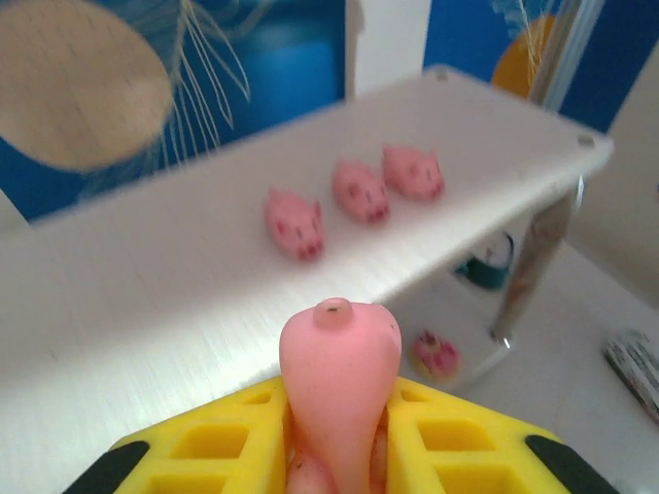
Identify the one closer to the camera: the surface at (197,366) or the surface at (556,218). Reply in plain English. The surface at (197,366) is nearer the lens.
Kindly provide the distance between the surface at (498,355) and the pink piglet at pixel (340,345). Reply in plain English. Just about 500 millimeters.
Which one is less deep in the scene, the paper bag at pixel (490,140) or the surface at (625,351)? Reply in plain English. I can't tell, because I don't see any paper bag.
